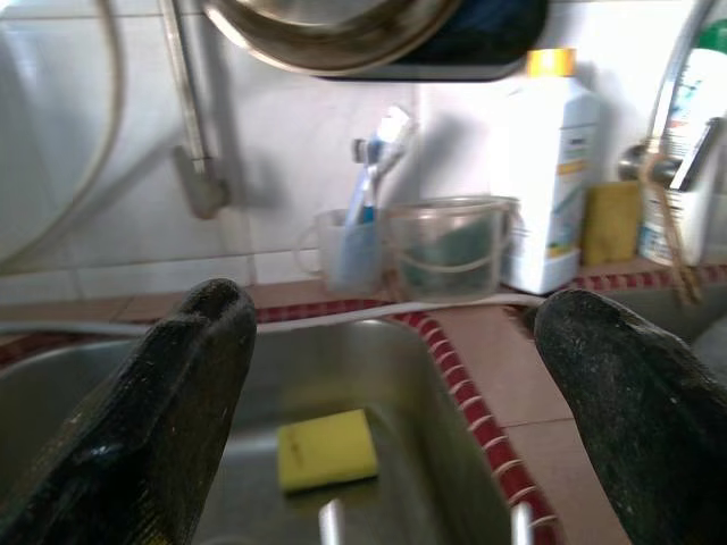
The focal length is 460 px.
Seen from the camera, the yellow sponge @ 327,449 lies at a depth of four hundred forty-four millimetres.
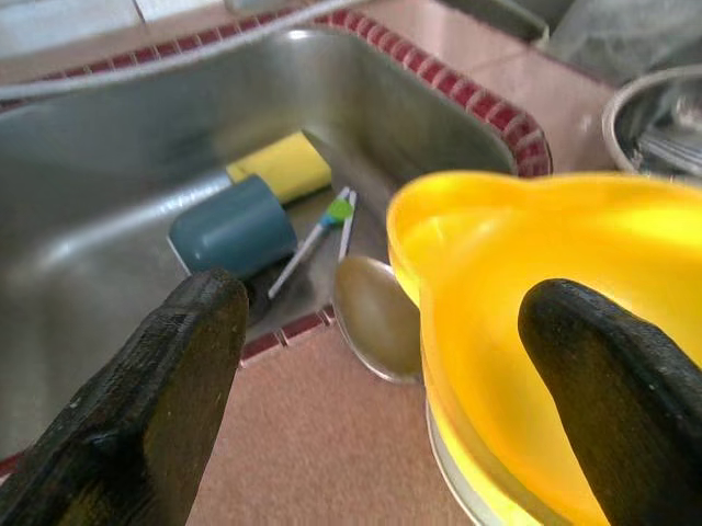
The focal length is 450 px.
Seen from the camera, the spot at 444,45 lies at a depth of three hundred forty-two millimetres.
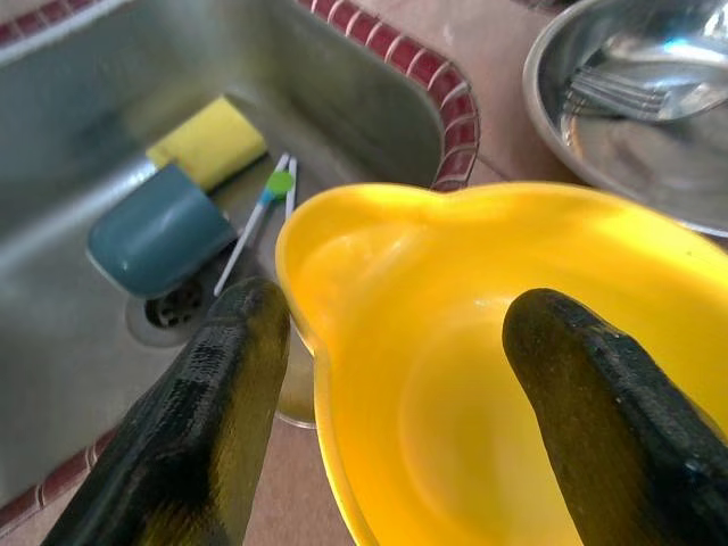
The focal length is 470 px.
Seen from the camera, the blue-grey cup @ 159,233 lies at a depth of three hundred thirty-five millimetres.
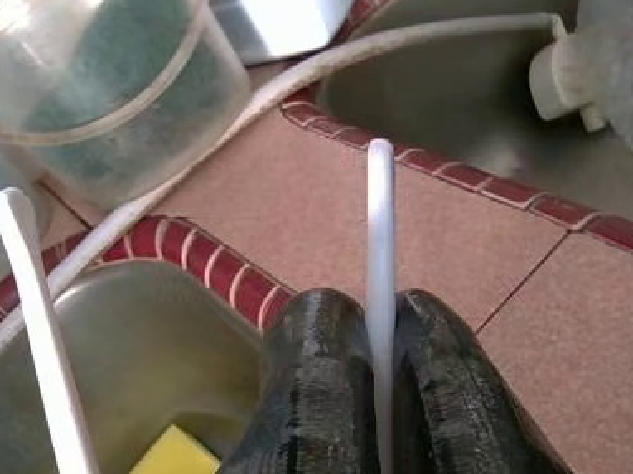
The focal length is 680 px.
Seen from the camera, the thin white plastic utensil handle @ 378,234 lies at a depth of one hundred six millimetres.
